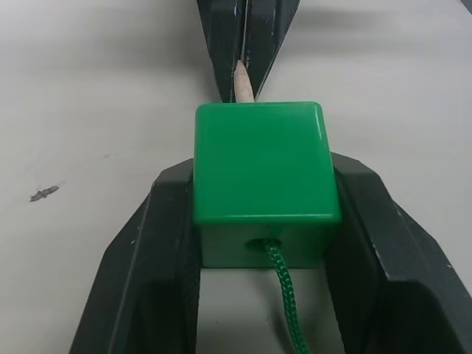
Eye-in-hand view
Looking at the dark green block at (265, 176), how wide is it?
About 2.8 centimeters.
